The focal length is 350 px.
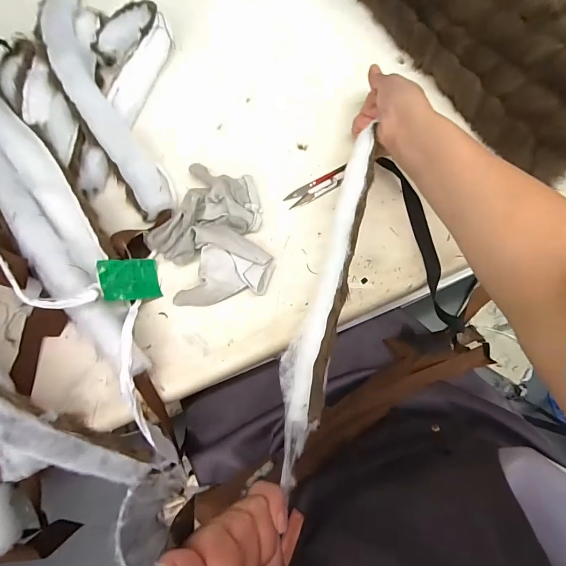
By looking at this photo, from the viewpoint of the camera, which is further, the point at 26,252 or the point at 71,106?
the point at 71,106

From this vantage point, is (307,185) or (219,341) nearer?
(219,341)

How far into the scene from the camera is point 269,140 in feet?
1.435

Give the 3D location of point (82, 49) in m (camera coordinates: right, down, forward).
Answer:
(-0.254, -0.301, 0.468)

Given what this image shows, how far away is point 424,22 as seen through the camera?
423 mm

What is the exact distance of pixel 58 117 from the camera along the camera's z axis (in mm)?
435

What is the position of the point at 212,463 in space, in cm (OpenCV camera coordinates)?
(-9.0, 23.9, 47.0)

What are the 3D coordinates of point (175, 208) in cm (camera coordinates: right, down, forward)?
(-12.1, -8.6, 41.1)

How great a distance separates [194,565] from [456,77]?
0.533 m

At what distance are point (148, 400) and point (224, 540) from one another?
181 mm

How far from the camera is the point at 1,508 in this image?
336mm

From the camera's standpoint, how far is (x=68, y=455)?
0.349 m

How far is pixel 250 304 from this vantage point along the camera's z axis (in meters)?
0.376

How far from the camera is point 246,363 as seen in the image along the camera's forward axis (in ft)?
1.223

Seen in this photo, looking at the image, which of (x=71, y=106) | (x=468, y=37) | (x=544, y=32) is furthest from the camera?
(x=71, y=106)

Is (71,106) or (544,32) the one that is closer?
(544,32)

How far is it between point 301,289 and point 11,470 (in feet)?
1.032

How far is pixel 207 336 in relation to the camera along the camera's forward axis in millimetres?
375

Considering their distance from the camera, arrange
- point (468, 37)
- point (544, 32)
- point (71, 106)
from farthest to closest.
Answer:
point (71, 106)
point (468, 37)
point (544, 32)

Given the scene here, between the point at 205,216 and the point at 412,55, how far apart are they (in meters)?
0.350

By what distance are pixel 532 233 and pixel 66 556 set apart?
1.850 meters

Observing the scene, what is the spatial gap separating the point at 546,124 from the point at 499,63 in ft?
0.295

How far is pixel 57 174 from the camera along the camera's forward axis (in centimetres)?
39.4
